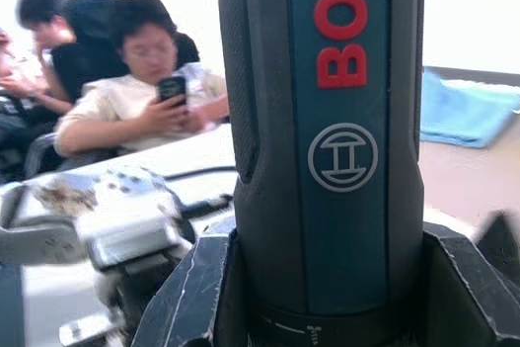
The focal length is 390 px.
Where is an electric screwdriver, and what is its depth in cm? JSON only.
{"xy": [323, 22], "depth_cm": 5.9}
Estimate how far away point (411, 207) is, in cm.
7.0
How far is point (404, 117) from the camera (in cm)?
6.5
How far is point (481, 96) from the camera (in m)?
0.636
